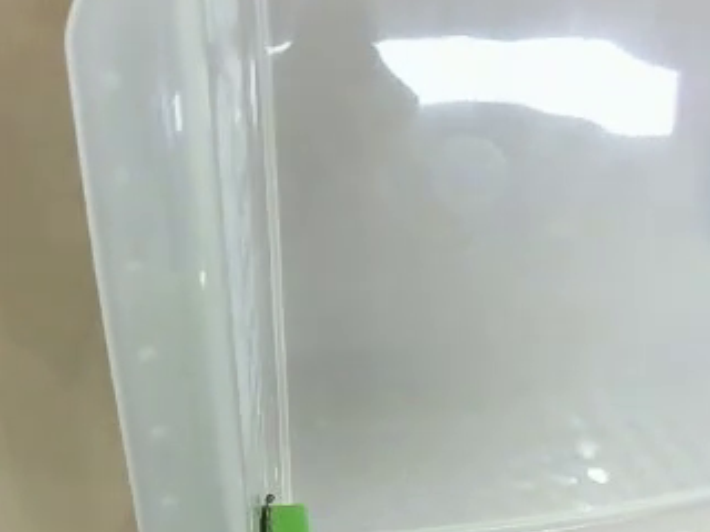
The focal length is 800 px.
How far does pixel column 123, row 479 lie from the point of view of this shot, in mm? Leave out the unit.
182

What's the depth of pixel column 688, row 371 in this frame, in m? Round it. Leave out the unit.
0.19

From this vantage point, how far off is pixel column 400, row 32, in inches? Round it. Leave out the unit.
6

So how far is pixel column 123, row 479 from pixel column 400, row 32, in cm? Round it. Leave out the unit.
12

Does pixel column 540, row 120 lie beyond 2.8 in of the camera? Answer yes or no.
Yes.

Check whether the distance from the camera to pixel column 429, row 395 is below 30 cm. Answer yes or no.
Yes.

